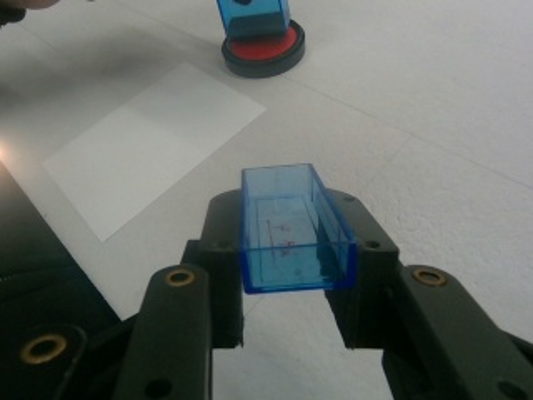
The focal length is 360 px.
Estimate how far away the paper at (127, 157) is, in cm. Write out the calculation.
Actual size ≈ 14.3 cm
Opposite edges: (72, 202), (218, 84)
Apparent size = √((218 - 72)² + (202 - 84)²) = 188 px
Depth = focal length · actual size / apparent size = 360 · 14.3 / 188 = 27.4 cm
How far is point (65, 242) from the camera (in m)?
0.233
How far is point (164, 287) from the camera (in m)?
0.069
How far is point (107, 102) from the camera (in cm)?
30.8
